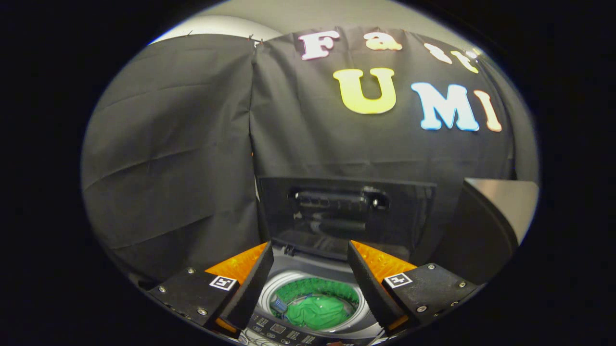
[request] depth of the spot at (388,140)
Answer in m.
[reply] 0.673 m
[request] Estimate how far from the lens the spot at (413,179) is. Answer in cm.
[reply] 66.4 cm
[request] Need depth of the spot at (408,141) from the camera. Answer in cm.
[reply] 64.0 cm
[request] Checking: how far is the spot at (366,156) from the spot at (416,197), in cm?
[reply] 52.7 cm
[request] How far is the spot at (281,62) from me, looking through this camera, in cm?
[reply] 67.4 cm
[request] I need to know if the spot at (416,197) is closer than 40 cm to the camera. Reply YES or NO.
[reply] YES
